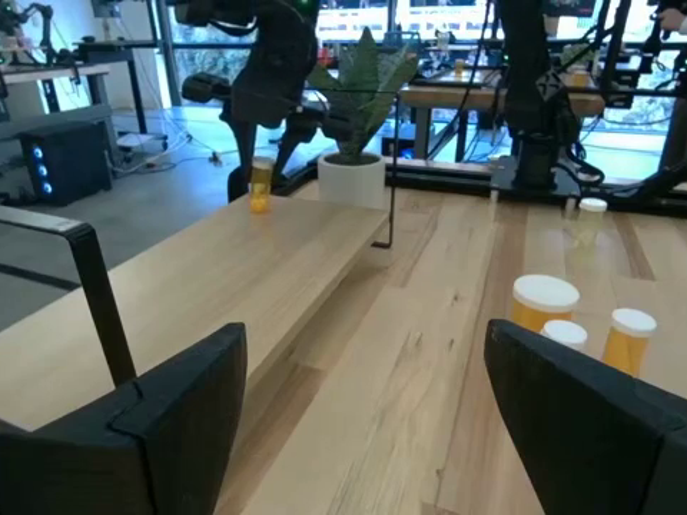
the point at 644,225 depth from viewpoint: 25.1 inches
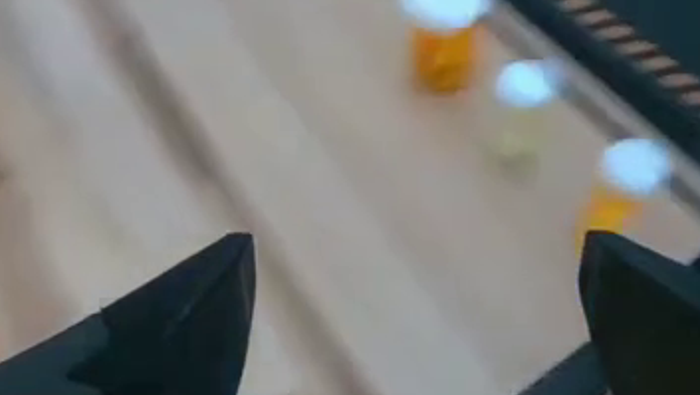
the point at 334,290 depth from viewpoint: 13.1 inches
